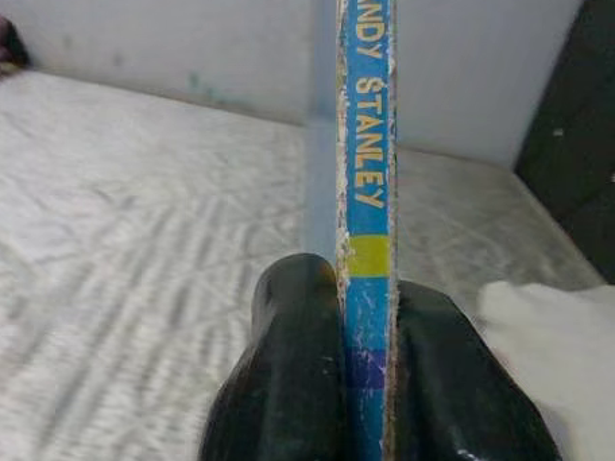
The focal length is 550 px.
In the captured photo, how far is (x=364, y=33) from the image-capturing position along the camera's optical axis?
0.283ft

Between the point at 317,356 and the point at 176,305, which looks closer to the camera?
the point at 317,356

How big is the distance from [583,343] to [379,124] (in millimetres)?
617

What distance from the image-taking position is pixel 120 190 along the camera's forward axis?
35.96 inches

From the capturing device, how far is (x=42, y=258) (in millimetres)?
716

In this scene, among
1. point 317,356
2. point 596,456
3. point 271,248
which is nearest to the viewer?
point 317,356

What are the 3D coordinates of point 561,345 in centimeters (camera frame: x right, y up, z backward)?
(29.3, -13.3, -61.7)

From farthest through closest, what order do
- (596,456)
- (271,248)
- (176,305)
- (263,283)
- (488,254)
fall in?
(488,254)
(271,248)
(176,305)
(596,456)
(263,283)

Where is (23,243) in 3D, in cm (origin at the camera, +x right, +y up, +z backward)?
(-38.1, -1.8, -73.7)

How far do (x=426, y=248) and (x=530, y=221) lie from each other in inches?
13.43

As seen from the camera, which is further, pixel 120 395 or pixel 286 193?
pixel 286 193

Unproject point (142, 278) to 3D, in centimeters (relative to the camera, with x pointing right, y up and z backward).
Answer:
(-21.7, -6.3, -71.9)

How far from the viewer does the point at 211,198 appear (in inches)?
37.60

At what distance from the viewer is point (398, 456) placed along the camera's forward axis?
2.56 inches

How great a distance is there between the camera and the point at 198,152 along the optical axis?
1114mm

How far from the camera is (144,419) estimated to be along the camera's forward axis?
526mm

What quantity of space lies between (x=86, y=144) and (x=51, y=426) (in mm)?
661

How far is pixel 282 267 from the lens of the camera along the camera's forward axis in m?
0.089

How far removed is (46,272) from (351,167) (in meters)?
0.702

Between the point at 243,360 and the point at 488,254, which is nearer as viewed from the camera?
the point at 243,360

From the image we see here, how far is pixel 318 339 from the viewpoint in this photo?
6.7 cm

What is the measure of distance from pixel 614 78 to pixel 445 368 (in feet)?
3.927

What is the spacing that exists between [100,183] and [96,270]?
24.8cm
